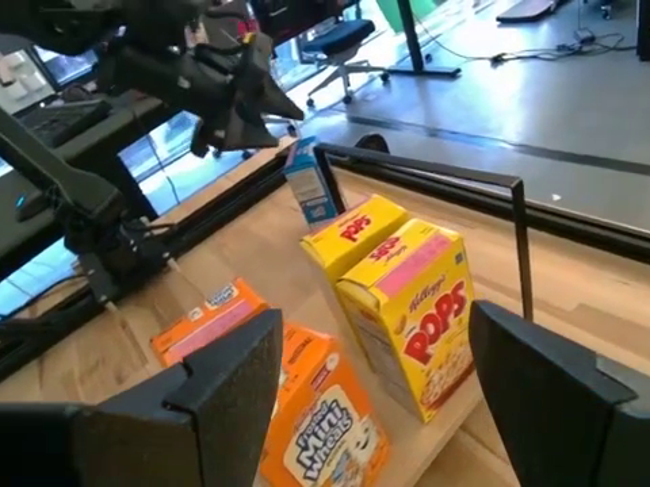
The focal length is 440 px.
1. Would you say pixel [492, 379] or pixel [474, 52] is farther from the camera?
Pixel [474, 52]
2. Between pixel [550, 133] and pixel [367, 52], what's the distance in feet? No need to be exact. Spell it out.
Seven feet
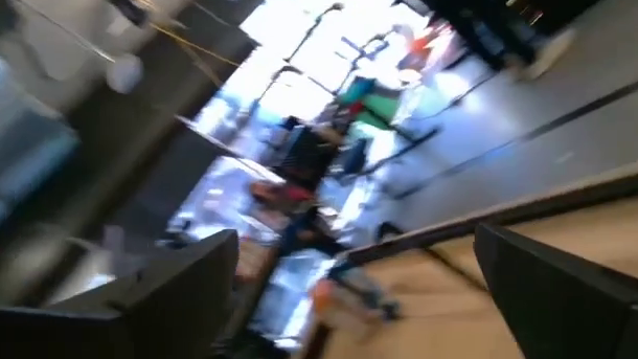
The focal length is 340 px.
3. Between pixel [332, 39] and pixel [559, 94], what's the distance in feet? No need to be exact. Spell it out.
Nine feet
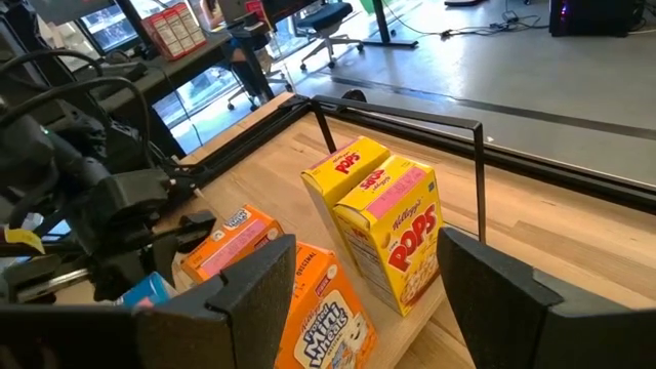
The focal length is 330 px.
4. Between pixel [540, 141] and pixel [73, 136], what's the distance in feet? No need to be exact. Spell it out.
Six feet
